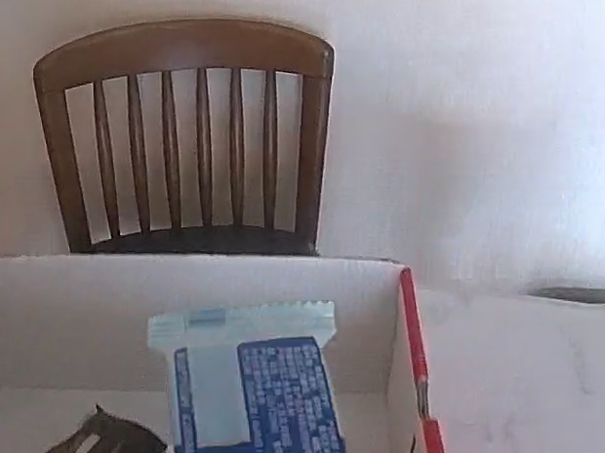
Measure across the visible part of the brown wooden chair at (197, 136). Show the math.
Actual size ≈ 43.7 cm
Endpoints: (44, 135), (326, 137)
Size in pixels = √((326 − 44)² + (137 − 135)²) = 282 px
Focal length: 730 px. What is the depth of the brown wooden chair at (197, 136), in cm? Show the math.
Depth = focal length × actual size ÷ size in pixels = 730 × 43.7 ÷ 282 = 113.1 cm
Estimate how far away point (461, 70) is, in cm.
109.1
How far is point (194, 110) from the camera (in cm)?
112.0
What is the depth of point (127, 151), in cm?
113.6
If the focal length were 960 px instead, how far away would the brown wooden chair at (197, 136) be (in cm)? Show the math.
Depth = focal length × actual size ÷ size in pixels = 960 × 43.7 ÷ 282 = 148.8 cm
